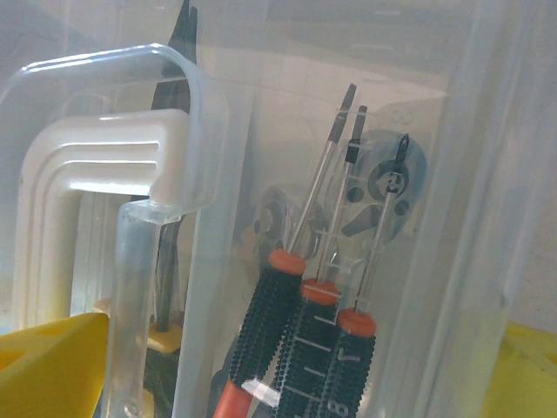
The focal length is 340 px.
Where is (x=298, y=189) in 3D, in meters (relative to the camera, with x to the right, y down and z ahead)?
(0.012, -0.011, 0.184)

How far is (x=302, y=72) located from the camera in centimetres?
18.1

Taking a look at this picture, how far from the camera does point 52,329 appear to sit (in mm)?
81

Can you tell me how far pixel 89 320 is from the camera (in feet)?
0.281

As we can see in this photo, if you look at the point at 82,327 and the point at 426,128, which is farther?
the point at 426,128

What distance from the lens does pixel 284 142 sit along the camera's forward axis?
0.187 metres

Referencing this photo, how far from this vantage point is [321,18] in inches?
6.89

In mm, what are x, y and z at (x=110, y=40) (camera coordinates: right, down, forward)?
(-112, -114, 229)

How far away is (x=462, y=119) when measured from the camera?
0.504ft

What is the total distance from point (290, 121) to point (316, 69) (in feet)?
0.098

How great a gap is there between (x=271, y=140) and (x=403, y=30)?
0.275ft

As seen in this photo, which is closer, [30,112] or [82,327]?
[82,327]

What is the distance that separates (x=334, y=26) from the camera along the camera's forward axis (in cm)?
17.3

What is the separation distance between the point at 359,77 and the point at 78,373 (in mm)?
163

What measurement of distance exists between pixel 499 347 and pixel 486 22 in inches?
5.49

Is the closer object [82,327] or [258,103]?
[82,327]

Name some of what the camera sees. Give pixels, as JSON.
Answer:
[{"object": "moulded handle", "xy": [113, 165]}]

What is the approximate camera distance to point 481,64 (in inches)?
5.88
